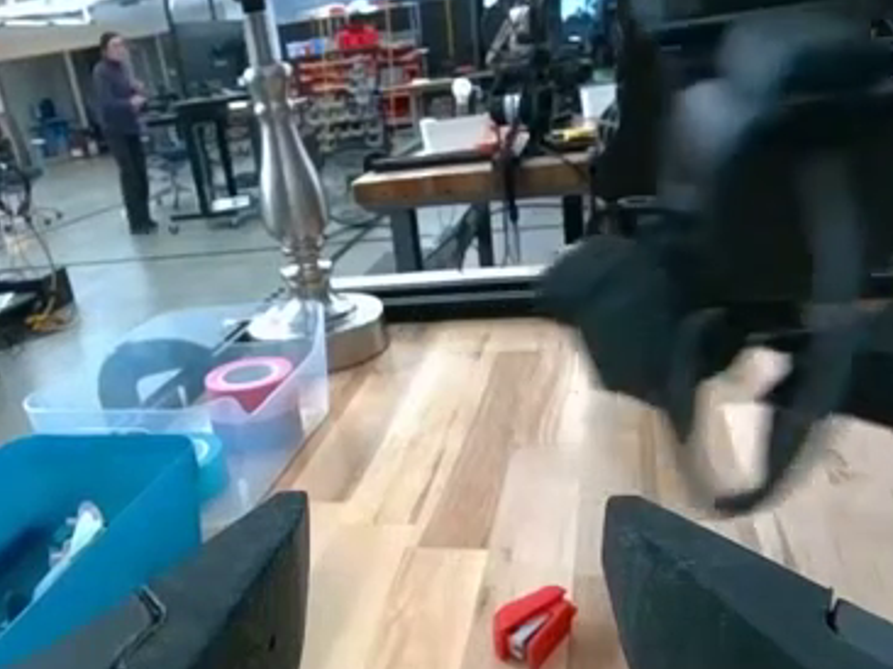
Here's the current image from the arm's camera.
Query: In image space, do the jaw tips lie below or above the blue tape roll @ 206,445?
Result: The jaw tips appear below the blue tape roll @ 206,445 in the 2D image.
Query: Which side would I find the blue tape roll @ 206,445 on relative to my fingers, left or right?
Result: For the blue tape roll @ 206,445, it's left.
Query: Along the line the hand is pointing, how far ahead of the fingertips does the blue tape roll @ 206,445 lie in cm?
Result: 34.1 cm from the fingertips.
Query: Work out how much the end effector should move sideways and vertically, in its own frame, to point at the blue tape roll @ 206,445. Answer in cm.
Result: It's 12.1 cm left and 12.7 cm down in the gripper's frame.
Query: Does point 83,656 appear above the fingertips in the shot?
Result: No.
